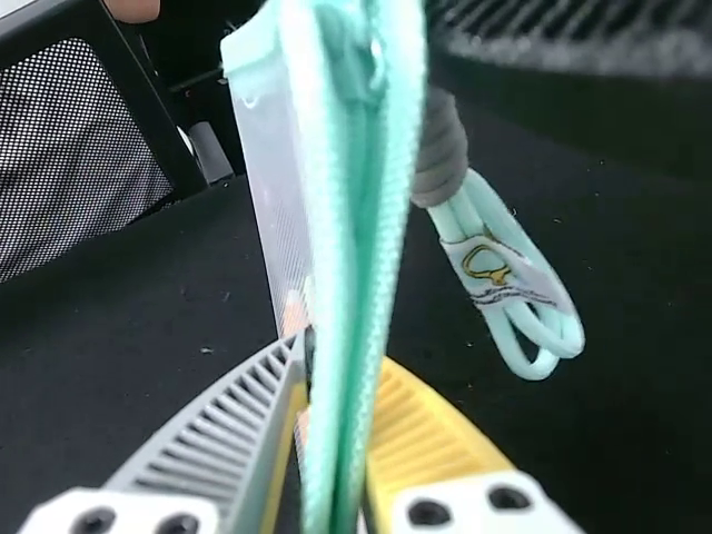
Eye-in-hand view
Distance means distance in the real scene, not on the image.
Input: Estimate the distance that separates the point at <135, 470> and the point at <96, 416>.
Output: 0.217 m
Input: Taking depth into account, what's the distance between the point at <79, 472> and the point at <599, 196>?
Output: 0.315 m
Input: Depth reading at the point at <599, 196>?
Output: 0.289 m
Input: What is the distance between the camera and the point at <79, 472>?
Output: 0.256 m
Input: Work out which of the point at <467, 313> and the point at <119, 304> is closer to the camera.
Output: The point at <467, 313>
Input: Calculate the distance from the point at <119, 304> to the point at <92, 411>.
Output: 0.070 m
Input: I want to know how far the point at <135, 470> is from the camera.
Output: 0.085 m
